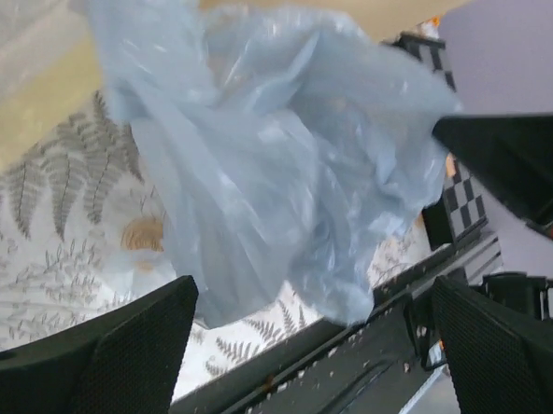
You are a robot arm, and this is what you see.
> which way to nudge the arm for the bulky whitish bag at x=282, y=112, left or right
Left.
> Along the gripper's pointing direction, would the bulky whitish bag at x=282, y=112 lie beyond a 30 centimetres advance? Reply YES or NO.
NO.
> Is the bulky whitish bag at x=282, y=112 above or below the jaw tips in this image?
Above.
